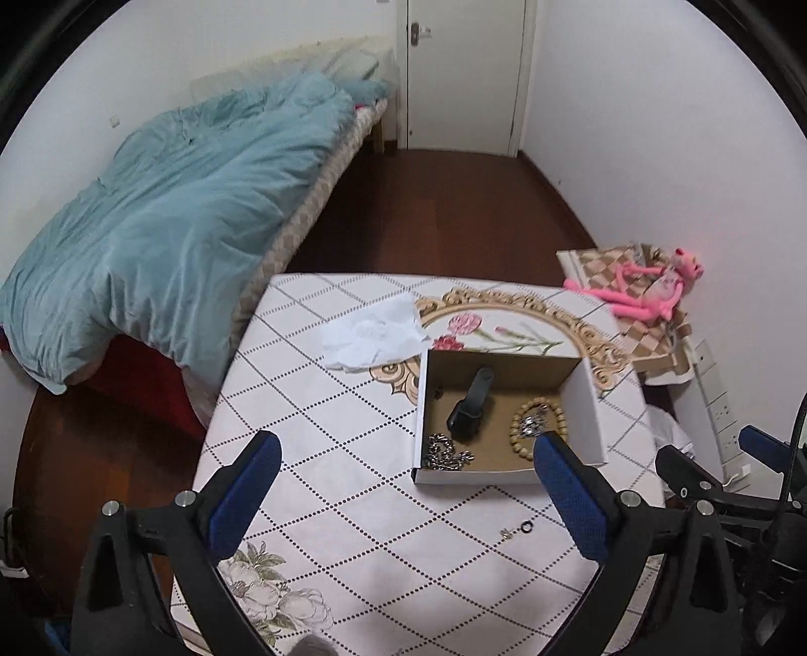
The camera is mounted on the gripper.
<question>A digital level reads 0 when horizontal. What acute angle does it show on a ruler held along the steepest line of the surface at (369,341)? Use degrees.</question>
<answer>3</answer>
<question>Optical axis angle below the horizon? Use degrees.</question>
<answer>51</answer>
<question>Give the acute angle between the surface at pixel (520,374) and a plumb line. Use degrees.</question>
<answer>4</answer>
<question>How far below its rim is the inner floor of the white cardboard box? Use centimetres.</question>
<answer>6.9</answer>
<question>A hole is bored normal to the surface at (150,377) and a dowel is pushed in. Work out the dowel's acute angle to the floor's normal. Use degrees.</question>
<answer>77</answer>
